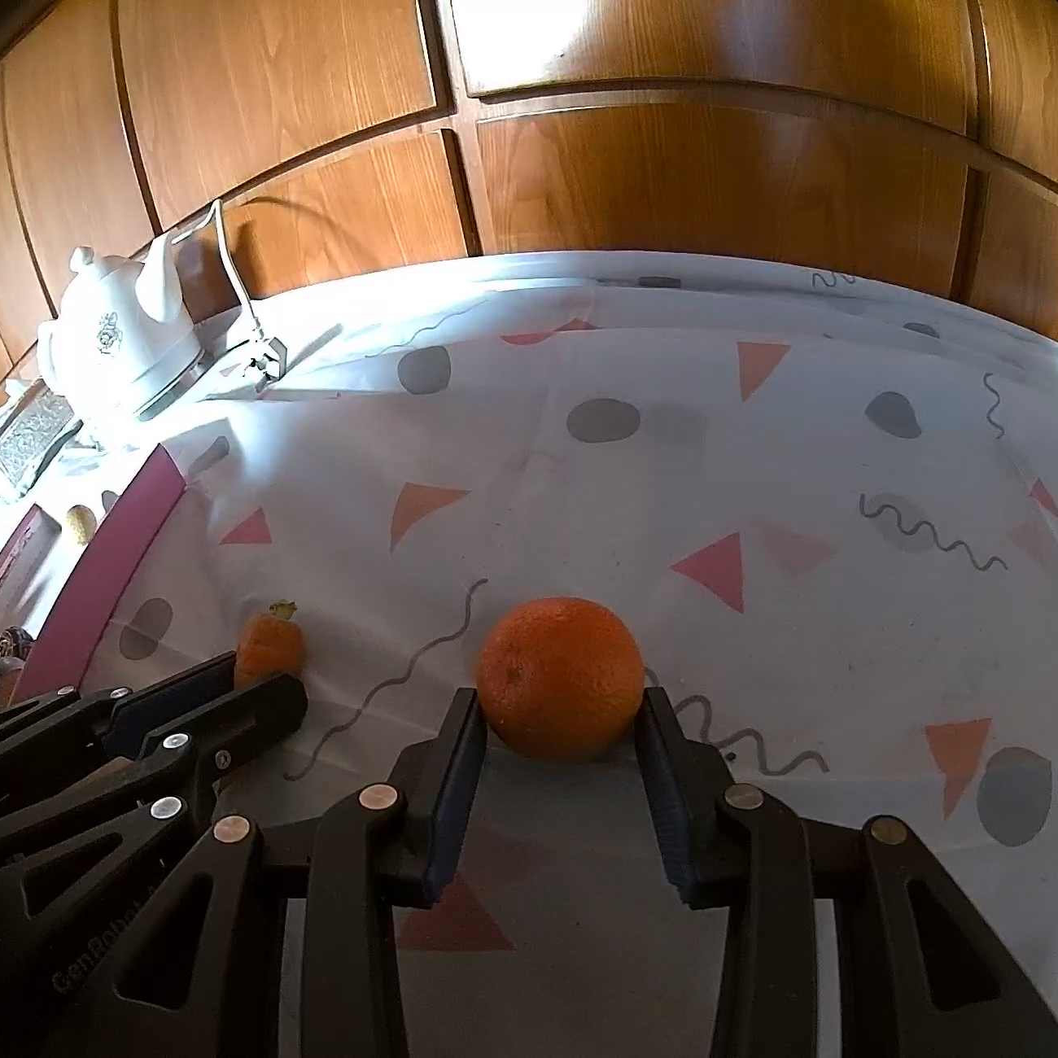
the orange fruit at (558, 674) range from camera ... 0.101m
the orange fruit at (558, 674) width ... 0.037m
